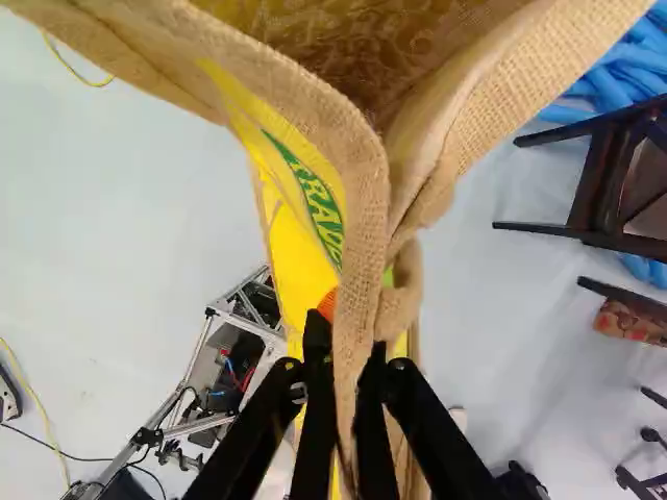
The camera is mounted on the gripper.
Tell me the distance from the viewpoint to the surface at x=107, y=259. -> 1156 mm
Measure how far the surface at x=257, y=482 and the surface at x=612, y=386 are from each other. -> 2018 mm
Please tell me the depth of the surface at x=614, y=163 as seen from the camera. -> 643 mm
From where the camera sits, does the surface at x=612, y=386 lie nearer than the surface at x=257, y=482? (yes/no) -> no
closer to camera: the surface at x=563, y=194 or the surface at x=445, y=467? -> the surface at x=445, y=467
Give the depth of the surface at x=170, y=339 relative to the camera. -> 1245 mm
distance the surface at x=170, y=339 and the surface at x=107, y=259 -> 473 mm
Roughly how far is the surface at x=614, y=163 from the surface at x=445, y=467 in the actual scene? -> 950 mm
